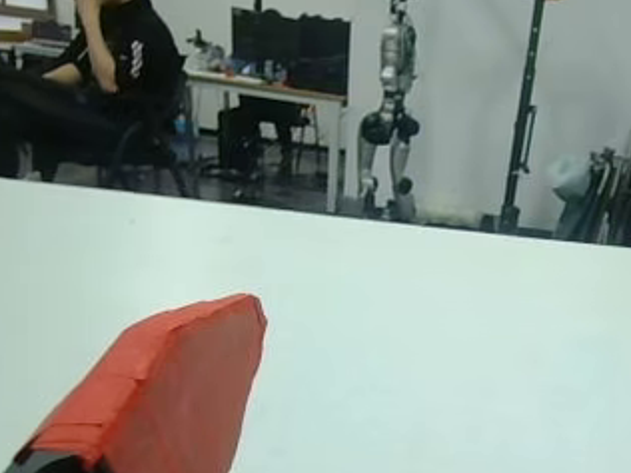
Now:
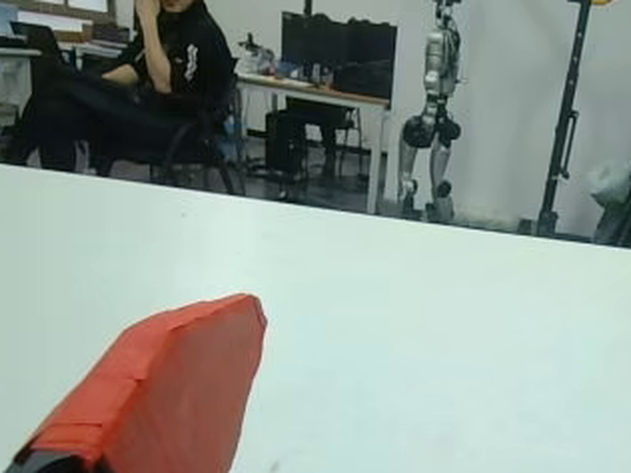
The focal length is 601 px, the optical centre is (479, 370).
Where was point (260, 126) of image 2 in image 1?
[212, 125]
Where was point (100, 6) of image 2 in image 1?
[40, 4]
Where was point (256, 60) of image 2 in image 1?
[206, 57]
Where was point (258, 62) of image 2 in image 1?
[208, 59]
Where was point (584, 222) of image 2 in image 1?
[545, 216]
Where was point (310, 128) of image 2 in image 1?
[265, 126]
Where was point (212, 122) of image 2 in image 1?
[162, 121]
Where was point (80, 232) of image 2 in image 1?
[30, 239]
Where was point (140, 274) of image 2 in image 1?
[96, 281]
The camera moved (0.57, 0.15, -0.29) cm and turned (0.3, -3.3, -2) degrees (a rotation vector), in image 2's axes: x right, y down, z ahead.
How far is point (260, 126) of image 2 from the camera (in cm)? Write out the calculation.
Match in image 1: (212, 125)
Lens distortion: small
With the camera's turn undone = (212, 125) rotated by (-0.3, 3.3, 2) degrees = (261, 126)
Parallax in x = 261 - 260 = 1 px, too small to triangulate
Depth by eye ≈ 327.7 cm
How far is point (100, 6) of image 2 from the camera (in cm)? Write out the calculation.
Match in image 1: (40, 4)
Lens distortion: too large to triangulate
Depth by eye ≈ 375.0 cm
